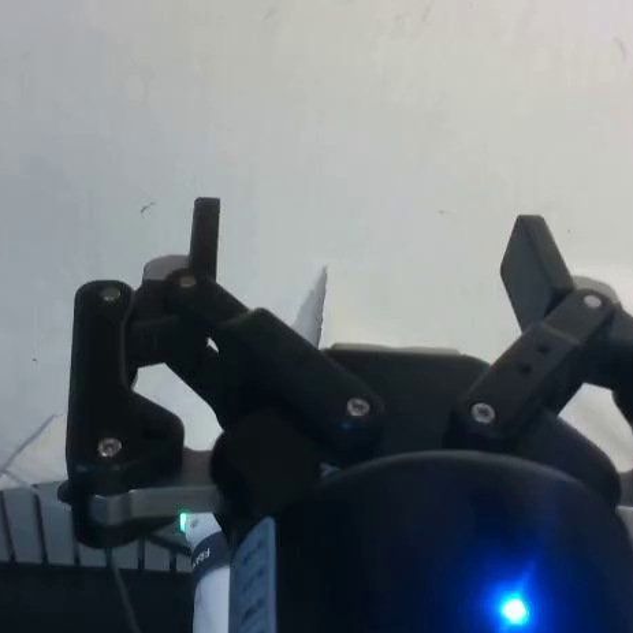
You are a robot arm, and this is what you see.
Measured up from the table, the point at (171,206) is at 0.0 inches.
